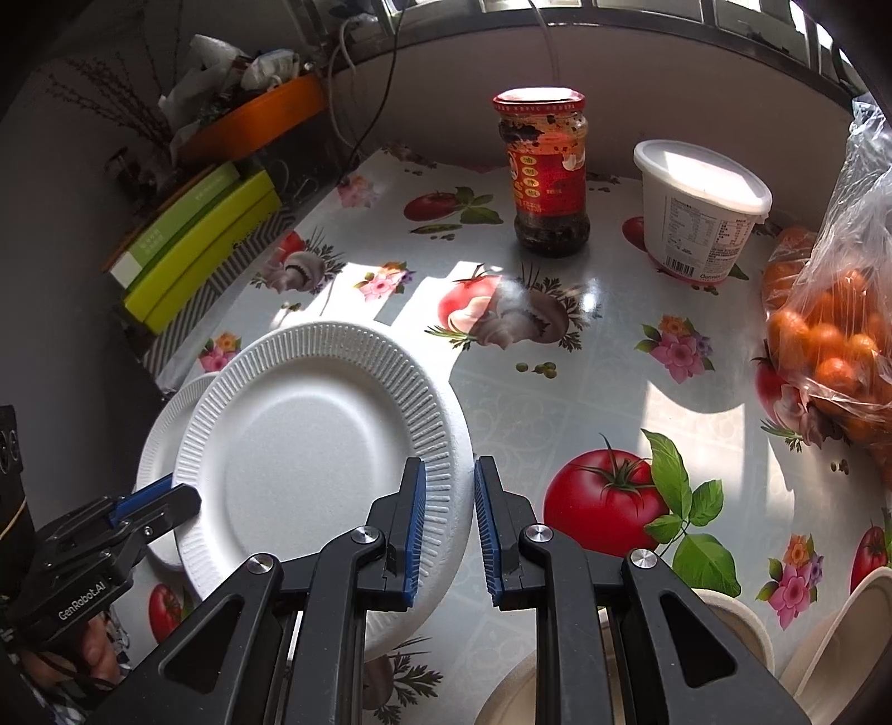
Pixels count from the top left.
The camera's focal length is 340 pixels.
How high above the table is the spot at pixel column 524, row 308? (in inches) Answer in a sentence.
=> Its height is 0.0 in.
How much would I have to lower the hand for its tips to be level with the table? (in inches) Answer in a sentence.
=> The drop is 2.3 in.
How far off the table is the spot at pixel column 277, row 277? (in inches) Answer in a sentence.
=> Its height is 0.8 in.
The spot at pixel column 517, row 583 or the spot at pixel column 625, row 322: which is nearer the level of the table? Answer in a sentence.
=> The spot at pixel column 625, row 322 is lower.
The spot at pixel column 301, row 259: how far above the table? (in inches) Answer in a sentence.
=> It's 0.6 in up.
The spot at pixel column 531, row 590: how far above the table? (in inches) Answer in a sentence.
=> It's 3.9 in up.
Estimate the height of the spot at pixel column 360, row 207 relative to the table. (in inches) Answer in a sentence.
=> Its height is 0.7 in.
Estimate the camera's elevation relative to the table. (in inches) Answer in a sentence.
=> The camera is at 7.2 in.
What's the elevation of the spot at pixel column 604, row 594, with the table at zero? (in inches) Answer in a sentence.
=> Its height is 3.7 in.
